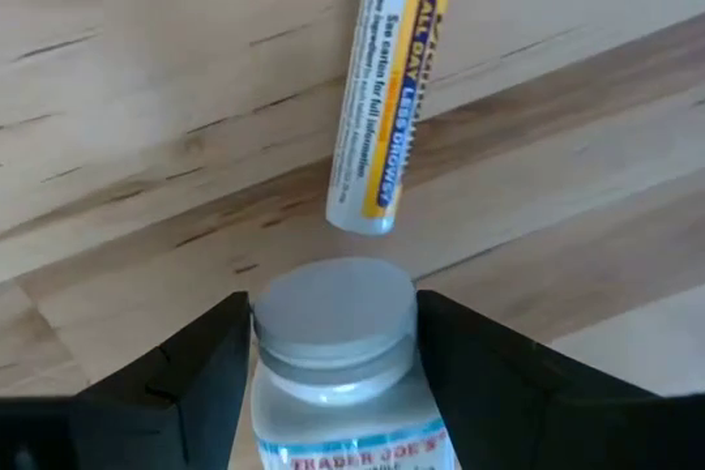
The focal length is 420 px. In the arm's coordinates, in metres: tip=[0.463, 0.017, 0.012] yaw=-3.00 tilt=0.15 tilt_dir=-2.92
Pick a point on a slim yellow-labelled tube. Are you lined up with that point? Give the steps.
Slim yellow-labelled tube: pixel (381, 118)
Going straight down, the gripper lands at: (340, 306)
Gap right in the picture ≈ 0.007 m
Gap up in the picture ≈ 0.048 m
Picture right, in the arm's axes = (cos(yaw), sin(yaw)) = (cos(-3.00), sin(-3.00)) = (-0.990, -0.141)
Picture up, in the arm's axes = (-sin(yaw), cos(yaw)) = (0.141, -0.990)
Move = gap right * picture right + gap up * picture up = 0.007 * (-0.990, -0.141) + 0.048 * (0.141, -0.990) = (0.000, -0.049) m
New position = tip + move = (0.463, 0.017) + (0.000, -0.049) = (0.463, -0.032) m
Length of the move = sqrt(0.000^2 + (-0.049)^2) = 0.049 m
Lined up (within 0.02 m)? 0.049 >= 0.02, so no
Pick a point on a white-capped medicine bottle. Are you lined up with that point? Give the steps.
White-capped medicine bottle: pixel (333, 320)
Going straight down, the gripper lands at: (340, 306)
Gap right in the picture ≈ -0.004 m
Gap up in the picture ≈ 0.006 m (measured parallel to the ground, though from here the point appears below the landing spot)
Picture right, in the arm's axes = (cos(yaw), sin(yaw)) = (cos(-3.00), sin(-3.00)) = (-0.990, -0.141)
Picture up, in the arm's axes = (-sin(yaw), cos(yaw)) = (0.141, -0.990)
Move = gap right * picture right + gap up * picture up = -0.004 * (-0.990, -0.141) + 0.006 * (0.141, -0.990) = (0.005, -0.005) m
New position = tip + move = (0.463, 0.017) + (0.005, -0.005) = (0.468, 0.012) m
Length of the move = sqrt(0.005^2 + (-0.005)^2) = 0.007 m
Lined up (within 0.02 m)? 0.007 < 0.02, so yes
